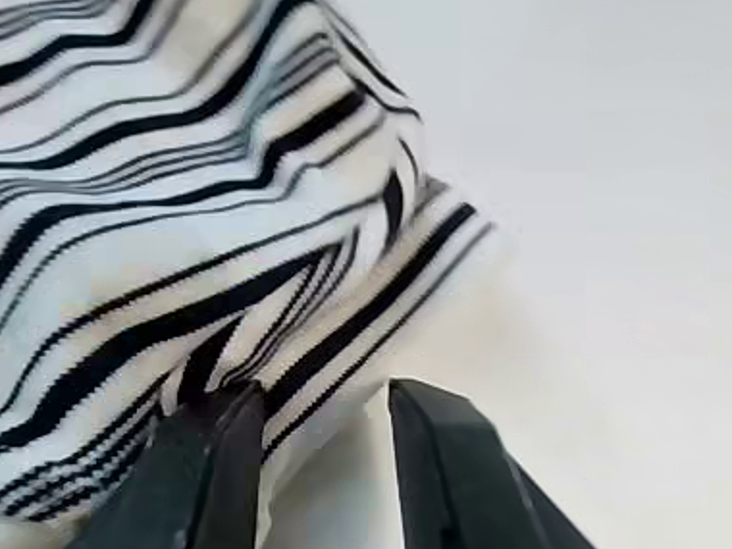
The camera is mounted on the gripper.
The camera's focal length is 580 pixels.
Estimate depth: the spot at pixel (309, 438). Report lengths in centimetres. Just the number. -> 9.9
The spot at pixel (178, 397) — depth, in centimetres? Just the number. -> 8.1
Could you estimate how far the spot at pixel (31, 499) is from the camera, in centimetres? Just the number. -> 7.1
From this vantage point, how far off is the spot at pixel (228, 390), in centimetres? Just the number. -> 8.2
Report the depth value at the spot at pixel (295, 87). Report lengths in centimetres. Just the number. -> 11.5
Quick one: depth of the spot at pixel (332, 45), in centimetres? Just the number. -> 11.8
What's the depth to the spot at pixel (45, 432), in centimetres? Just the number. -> 7.5
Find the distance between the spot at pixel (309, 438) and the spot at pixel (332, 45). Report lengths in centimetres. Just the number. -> 7.4
